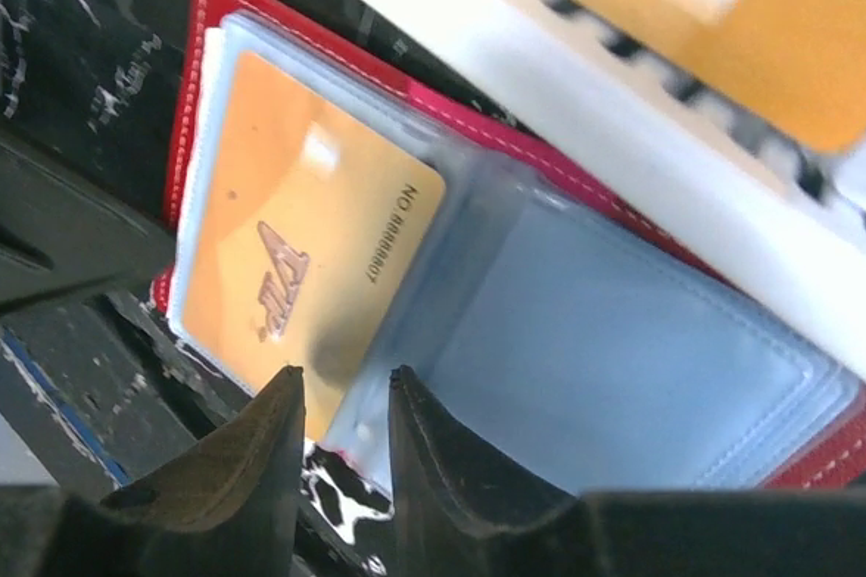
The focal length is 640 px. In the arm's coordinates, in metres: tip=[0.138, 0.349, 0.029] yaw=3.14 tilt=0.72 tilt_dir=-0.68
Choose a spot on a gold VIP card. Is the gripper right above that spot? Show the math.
Gold VIP card: pixel (323, 199)
Where the gripper would land: (357, 366)
Offset right in the picture ~ -0.007 m
Offset up in the picture ~ 0.041 m
Picture right, in the arm's axes = (cos(yaw), sin(yaw)) = (cos(3.14), sin(3.14)) = (-1.000, 0.002)
Picture up, in the arm's axes = (-sin(yaw), cos(yaw)) = (-0.002, -1.000)
Move = offset right * picture right + offset up * picture up = -0.007 * (-1.000, 0.002) + 0.041 * (-0.002, -1.000) = (0.007, -0.041) m
New position = tip + move = (0.138, 0.349) + (0.007, -0.041) = (0.145, 0.308) m
Distance to move = sqrt(0.007**2 + (-0.041)**2) = 0.042 m
Lined up (within 0.02 m)? 0.042 >= 0.02, so no
